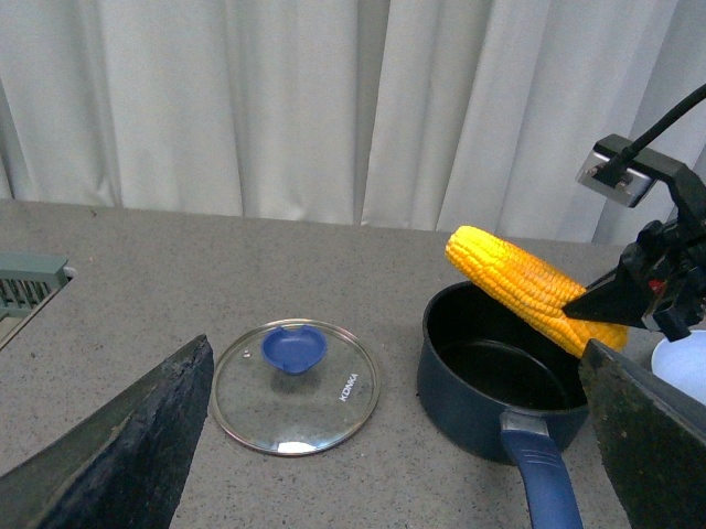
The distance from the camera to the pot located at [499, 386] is 0.449 m.
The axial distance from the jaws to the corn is 0.220 m.
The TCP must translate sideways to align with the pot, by 0.140 m right.
